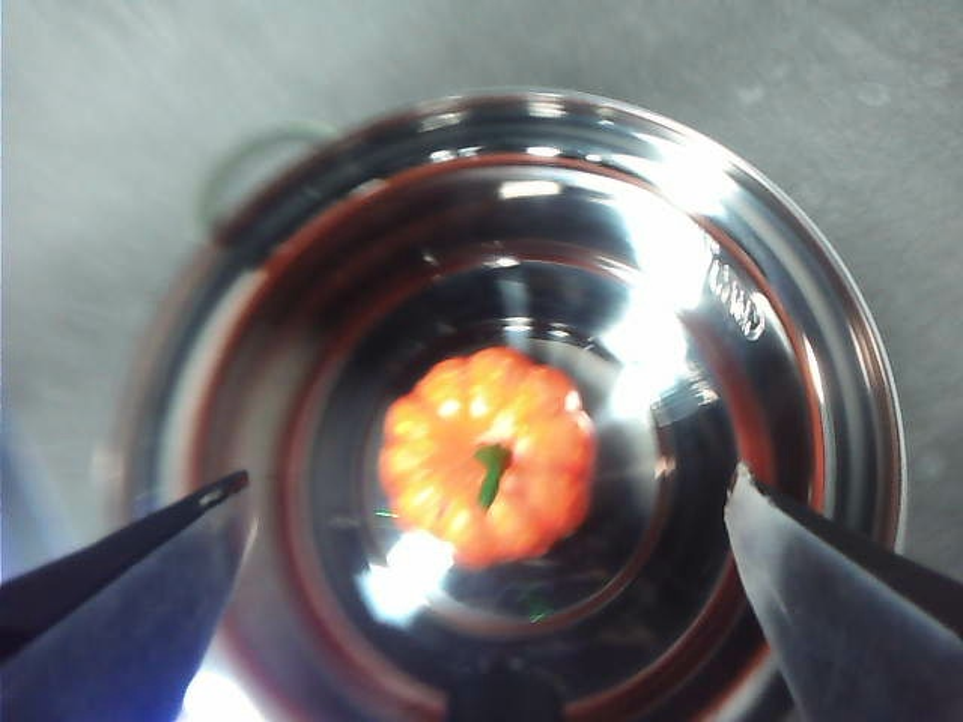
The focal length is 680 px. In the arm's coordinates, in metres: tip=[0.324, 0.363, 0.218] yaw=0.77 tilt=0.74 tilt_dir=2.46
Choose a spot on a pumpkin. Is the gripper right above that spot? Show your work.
Pumpkin: pixel (488, 455)
Going straight down, the gripper lands at: (532, 564)
Error right in the picture ~ -0.010 m
Error up in the picture ~ 0.026 m
Picture right, in the arm's axes = (cos(yaw), sin(yaw)) = (cos(0.77), sin(0.77)) = (0.718, 0.696)
Picture up, in the arm's axes = (-sin(yaw), cos(yaw)) = (-0.696, 0.718)
Move = error right * picture right + error up * picture up = -0.010 * (0.718, 0.696) + 0.026 * (-0.696, 0.718) = (-0.025, 0.012) m
New position = tip + move = (0.324, 0.363) + (-0.025, 0.012) = (0.299, 0.375) m
Length of the move = sqrt((-0.025)**2 + 0.012**2) = 0.028 m
Lined up (within 0.02 m)? 0.028 >= 0.02, so no
